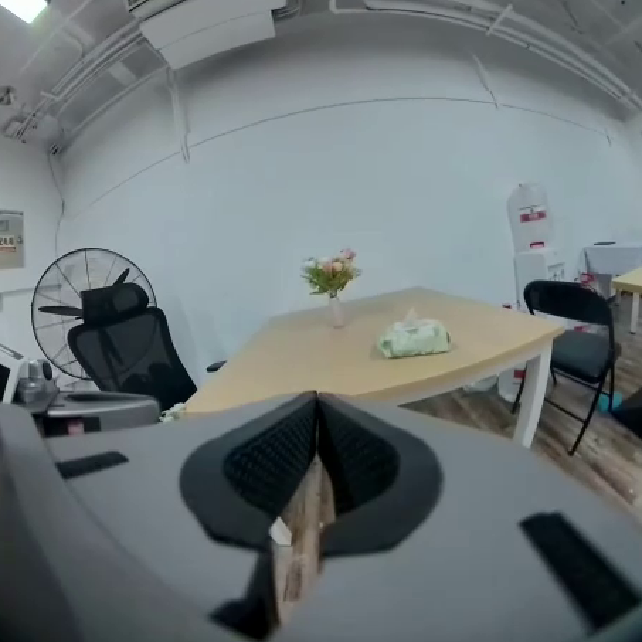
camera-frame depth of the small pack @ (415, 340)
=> around 46.4cm
